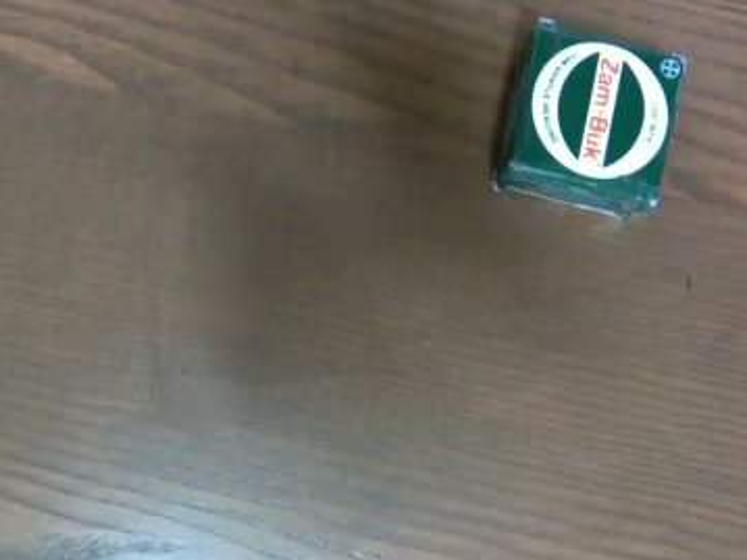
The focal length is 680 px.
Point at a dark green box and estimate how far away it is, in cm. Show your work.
Pixel: (591, 121)
Opposite edges: (509, 100), (669, 138)
Span in the image = √((669 − 509)² + (138 − 100)²) = 164 px
True span ≈ 6.5 cm
Depth = focal length × true span / span in the image = 680 × 6.5 / 164 = 27.0 cm
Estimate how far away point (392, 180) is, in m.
0.289
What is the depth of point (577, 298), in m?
0.288
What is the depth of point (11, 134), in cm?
28.6
